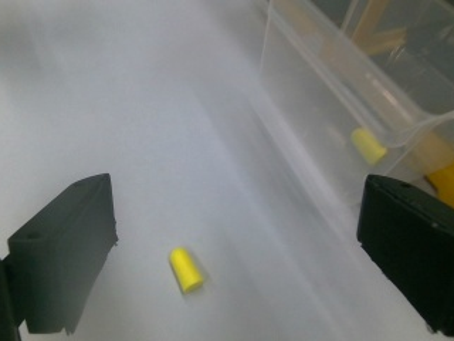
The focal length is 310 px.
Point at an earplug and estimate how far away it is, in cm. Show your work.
Pixel: (187, 269)
Edges: (176, 247), (195, 290)
Span in the image = sqrt((195 - 176)^2 + (290 - 247)^2) = 47 px
Actual span: about 2.6 cm
Distance from the camera = focal length * actual span / span in the image = 310 * 2.6 / 47 = 17.1 cm
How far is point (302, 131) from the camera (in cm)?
21.9
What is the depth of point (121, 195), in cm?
20.6
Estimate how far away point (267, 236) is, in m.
0.19
